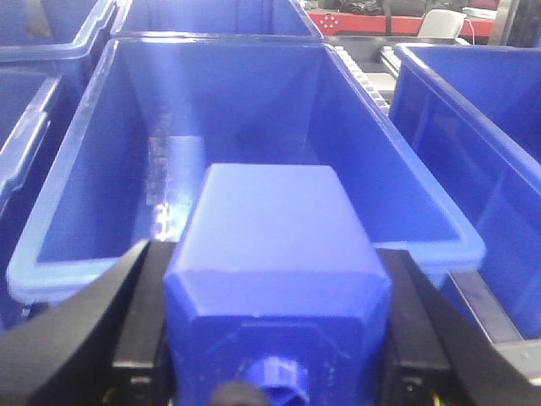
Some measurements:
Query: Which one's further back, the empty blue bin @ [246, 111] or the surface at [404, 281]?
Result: The empty blue bin @ [246, 111].
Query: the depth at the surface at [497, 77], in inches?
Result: ~28.3 inches.
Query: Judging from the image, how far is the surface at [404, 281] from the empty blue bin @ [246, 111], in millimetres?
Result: ~619 millimetres.
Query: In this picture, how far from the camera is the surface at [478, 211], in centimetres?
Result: ~48.9 centimetres.
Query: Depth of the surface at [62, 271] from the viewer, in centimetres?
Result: ~26.4 centimetres.
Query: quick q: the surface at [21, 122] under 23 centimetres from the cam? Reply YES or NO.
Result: NO.
